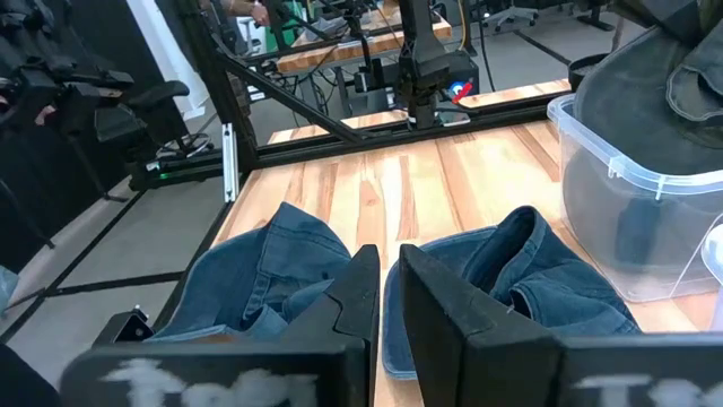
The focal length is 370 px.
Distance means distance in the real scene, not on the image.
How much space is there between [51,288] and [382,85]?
8.317ft

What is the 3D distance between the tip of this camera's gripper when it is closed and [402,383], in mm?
259

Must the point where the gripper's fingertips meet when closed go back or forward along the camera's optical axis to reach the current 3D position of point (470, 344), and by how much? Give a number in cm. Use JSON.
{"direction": "back", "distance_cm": 5.1}

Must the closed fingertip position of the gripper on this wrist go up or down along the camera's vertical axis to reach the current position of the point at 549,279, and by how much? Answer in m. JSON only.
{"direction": "down", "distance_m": 0.053}

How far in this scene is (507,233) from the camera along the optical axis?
1.166 ft

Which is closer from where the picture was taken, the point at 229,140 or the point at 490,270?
the point at 490,270

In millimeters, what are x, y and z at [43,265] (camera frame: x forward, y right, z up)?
(2309, -2014, -400)

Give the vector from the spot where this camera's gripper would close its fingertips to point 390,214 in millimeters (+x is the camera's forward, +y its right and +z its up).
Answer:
(429, 33, 1)

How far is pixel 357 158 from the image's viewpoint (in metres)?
0.70

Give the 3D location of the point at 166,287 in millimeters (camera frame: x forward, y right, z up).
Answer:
(1888, -1002, -442)

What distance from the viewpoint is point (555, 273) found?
1.140 ft

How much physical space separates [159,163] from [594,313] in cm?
81.9

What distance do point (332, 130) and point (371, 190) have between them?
0.18 m

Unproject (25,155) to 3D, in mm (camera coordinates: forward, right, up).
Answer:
(2368, -2182, 303)

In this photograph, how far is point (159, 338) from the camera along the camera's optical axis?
0.40 metres

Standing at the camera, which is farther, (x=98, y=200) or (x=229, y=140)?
(x=98, y=200)

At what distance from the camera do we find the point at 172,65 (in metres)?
3.22

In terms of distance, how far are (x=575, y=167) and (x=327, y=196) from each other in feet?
1.20

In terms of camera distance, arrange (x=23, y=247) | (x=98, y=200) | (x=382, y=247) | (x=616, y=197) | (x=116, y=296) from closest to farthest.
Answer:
(x=616, y=197) → (x=382, y=247) → (x=116, y=296) → (x=23, y=247) → (x=98, y=200)

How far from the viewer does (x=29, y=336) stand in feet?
5.86

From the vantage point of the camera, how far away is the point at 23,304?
2.01 meters

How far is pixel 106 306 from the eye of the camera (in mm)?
1855

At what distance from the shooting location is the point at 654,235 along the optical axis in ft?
0.97

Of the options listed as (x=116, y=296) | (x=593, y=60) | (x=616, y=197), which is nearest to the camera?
(x=616, y=197)

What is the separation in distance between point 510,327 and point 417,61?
2.042ft

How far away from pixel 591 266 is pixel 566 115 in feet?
0.49

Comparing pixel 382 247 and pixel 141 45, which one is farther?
pixel 141 45
